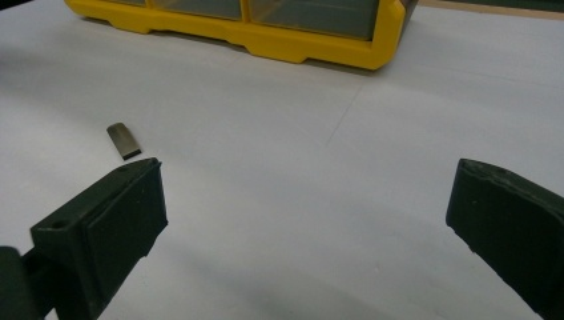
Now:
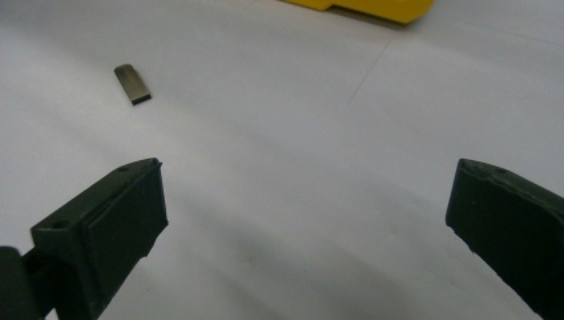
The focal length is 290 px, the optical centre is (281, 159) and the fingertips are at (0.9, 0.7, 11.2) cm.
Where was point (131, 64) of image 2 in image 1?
[122, 122]
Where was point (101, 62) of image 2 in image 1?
[94, 122]
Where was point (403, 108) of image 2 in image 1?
[379, 146]
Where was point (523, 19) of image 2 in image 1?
[480, 60]
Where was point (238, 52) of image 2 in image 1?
[223, 105]
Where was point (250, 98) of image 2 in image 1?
[235, 146]
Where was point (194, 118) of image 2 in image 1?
[182, 168]
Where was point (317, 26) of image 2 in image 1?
[295, 77]
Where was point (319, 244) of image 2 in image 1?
[305, 283]
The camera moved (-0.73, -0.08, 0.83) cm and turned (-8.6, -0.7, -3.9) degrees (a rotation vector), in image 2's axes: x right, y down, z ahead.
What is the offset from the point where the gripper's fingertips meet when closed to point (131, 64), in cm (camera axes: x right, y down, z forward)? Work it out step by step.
Same point in image 1: (122, 122)
Lens distortion: small
Corrected for the turn = (122, 122) rotated by (8.6, 0.7, 3.9) degrees = (126, 66)
Disparity in x = 126 - 131 = -5 px, too small to triangulate
Estimated depth: about 19.7 cm
Right of the camera = (x - centre x) * depth / focal length = (131 - 281) * 19.7 / 290 = -10.2 cm
Down from the camera = (y - centre y) * depth / focal length = (64 - 159) * 19.7 / 290 = -6.5 cm
Offset = (right, down, depth) - fingertips = (-10.2, -6.5, 19.7) - (0.9, 0.7, 11.2) = (-11.1, -7.2, 8.5) cm
Between the fingers? no
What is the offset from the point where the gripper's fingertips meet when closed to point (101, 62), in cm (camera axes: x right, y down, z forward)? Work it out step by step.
Same point in image 1: (94, 122)
Lens distortion: small
Corrected for the turn = (94, 122) rotated by (8.6, 0.7, 3.9) degrees = (97, 64)
Disparity in x = 97 - 101 = -4 px, too small to triangulate
Estimated depth: about 19.9 cm
Right of the camera: about -12.4 cm
Down from the camera: about -6.8 cm
Offset = (right, down, depth) - fingertips = (-12.4, -6.8, 19.9) - (0.9, 0.7, 11.2) = (-13.3, -7.5, 8.7) cm
Between the fingers? no
